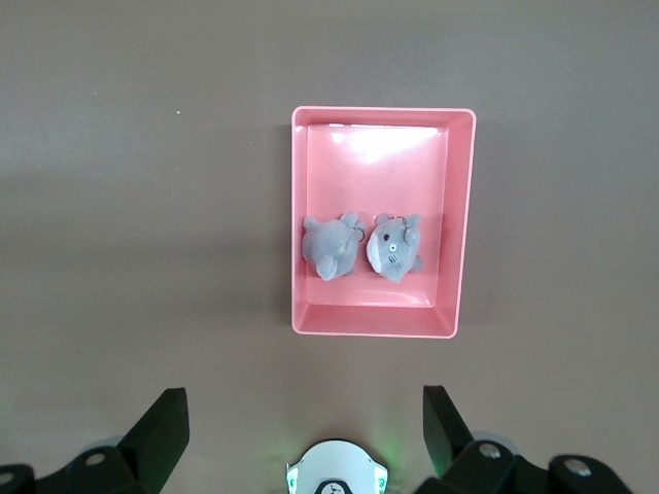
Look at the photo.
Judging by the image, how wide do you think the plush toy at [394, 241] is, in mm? 75 mm
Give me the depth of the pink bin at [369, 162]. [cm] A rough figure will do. 63 cm
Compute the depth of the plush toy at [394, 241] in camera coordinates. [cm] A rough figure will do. 58 cm
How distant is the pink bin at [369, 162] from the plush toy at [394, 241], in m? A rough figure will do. 0.14 m
